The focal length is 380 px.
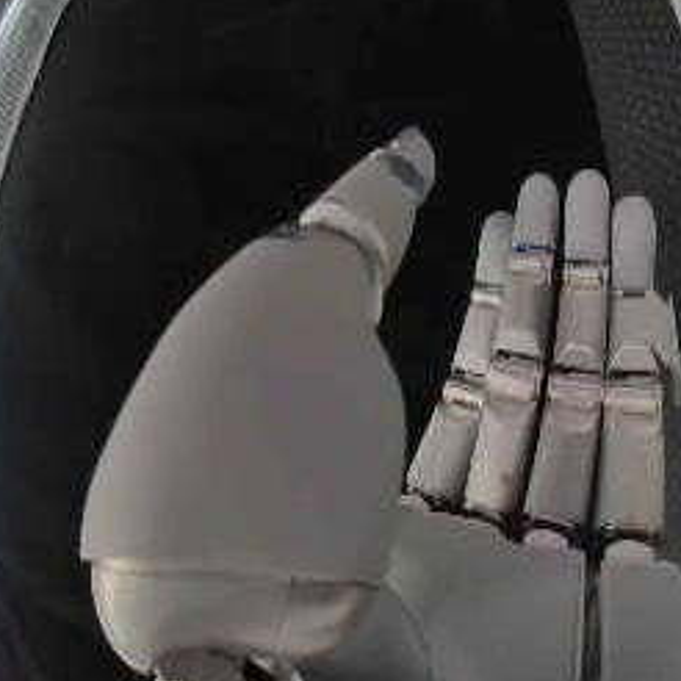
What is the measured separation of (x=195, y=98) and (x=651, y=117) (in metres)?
1.051

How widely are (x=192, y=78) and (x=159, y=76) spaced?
15.8cm

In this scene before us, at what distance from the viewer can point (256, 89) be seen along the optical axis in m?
0.865

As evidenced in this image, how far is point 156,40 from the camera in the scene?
3.424ft

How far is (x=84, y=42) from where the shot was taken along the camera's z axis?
1.201 metres

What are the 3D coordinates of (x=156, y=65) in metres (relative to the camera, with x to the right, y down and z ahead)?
(-0.612, -0.683, 1.013)

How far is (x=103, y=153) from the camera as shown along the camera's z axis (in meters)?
1.005

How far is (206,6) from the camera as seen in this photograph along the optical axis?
1.002 m

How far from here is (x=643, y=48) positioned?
0.598 ft

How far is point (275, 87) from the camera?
84.9cm

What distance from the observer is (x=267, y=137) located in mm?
828

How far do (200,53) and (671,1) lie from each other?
115.1 centimetres

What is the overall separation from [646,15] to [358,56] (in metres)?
0.745

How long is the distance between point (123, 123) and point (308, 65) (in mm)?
627

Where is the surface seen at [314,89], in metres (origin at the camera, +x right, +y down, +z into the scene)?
(-0.071, -0.470, 0.815)

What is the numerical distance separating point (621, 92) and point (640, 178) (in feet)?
0.218

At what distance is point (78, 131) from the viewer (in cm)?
107.7

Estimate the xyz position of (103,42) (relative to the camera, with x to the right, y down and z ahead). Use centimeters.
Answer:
(-96.6, -89.5, 115.0)
